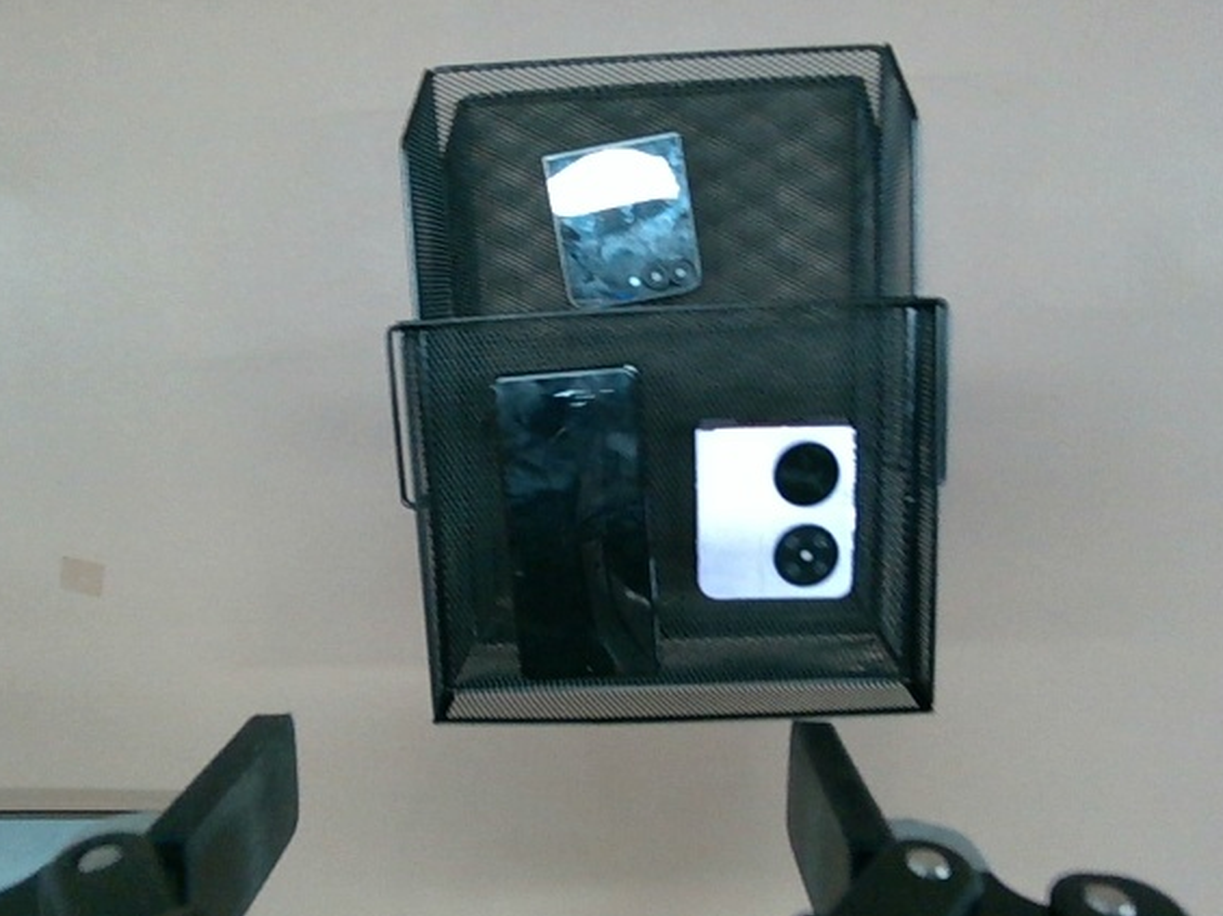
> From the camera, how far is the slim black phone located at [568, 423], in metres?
0.406 metres
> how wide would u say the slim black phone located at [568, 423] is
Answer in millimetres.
69 millimetres
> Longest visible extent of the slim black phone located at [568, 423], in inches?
6.1 inches
